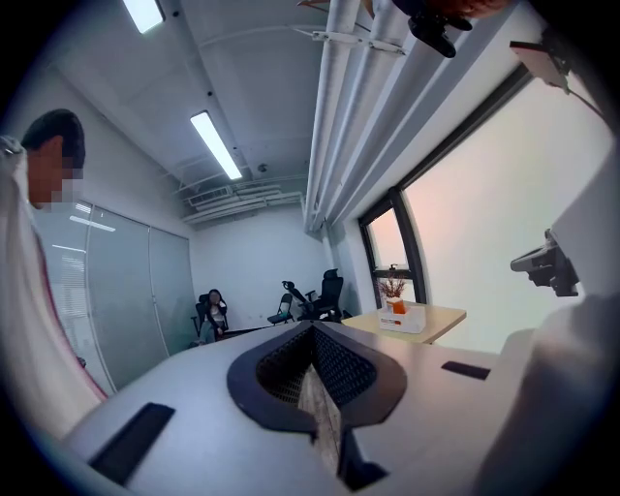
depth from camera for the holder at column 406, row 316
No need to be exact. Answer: Roughly 0.6 m
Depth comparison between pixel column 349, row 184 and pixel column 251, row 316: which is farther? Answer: Pixel column 251, row 316
